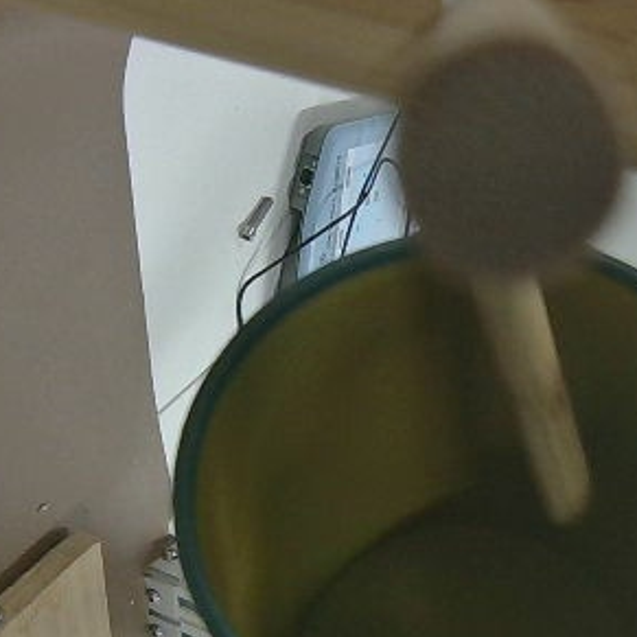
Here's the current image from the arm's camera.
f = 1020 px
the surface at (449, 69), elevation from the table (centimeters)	25.6
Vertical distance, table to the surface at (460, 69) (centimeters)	25.7
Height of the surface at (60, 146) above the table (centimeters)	0.0
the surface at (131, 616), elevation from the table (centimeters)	0.0
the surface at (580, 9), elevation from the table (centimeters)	25.5
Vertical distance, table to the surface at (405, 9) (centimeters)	23.6
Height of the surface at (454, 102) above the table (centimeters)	25.7
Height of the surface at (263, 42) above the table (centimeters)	21.8
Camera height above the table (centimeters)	28.4
